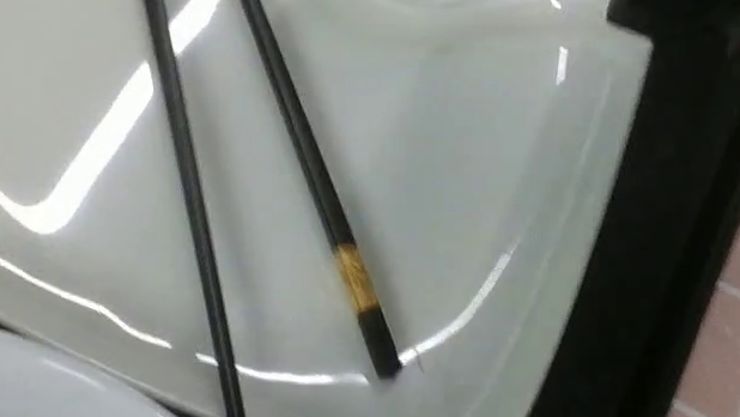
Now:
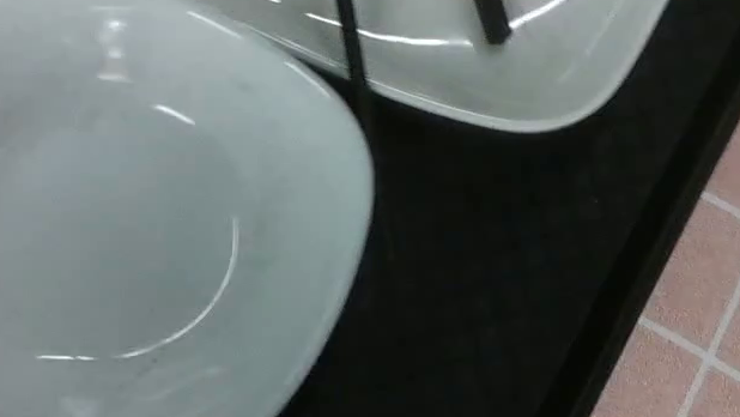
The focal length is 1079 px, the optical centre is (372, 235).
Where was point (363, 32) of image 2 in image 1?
[247, 373]
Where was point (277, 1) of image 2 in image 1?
[161, 343]
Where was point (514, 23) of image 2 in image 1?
[405, 356]
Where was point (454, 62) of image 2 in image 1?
[345, 403]
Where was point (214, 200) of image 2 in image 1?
out of view
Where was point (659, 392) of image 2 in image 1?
out of view
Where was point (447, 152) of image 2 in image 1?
out of view
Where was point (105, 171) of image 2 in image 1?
out of view
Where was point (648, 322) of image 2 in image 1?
out of view
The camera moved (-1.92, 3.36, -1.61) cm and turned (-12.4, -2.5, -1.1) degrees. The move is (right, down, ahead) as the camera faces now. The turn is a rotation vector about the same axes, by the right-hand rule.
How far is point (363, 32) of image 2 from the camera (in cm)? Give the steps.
Same point in image 1: (247, 373)
Lens distortion: small
Without the rotation = (247, 373) rotated by (12.4, 2.5, 1.1) degrees = (295, 136)
Disparity in y = 136 - 32 = 104 px
Pixels from centre = 136 - 235 = -99 px
Depth = (focal length * move down - pixels from centre * move ahead) / disparity = (1079 * 3.36 - (-99) * (-1.61)) / 104 = (3625.44 - 159.39) / 104 = 3466.05 / 104 = 33.3 cm
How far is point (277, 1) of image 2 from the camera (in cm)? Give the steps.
Same point in image 1: (161, 343)
Lens distortion: small
Without the rotation = (161, 343) rotated by (12.4, 2.5, 1.1) degrees = (209, 105)
Disparity in y = 105 - 1 = 104 px
Pixels from centre = 105 - 235 = -130 px
Depth = (focal length * move down - pixels from centre * move ahead) / disparity = (1079 * 3.36 - (-130) * (-1.61)) / 104 = (3625.44 - 209.3) / 104 = 3416.14 / 104 = 32.8 cm
